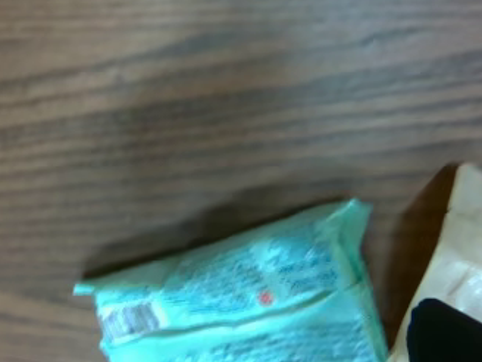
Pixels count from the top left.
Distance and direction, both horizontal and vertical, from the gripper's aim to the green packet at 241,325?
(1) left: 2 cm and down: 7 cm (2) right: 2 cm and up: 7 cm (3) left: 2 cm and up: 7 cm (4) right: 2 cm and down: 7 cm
4
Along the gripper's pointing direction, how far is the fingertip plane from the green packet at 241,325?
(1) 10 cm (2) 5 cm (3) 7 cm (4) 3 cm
3
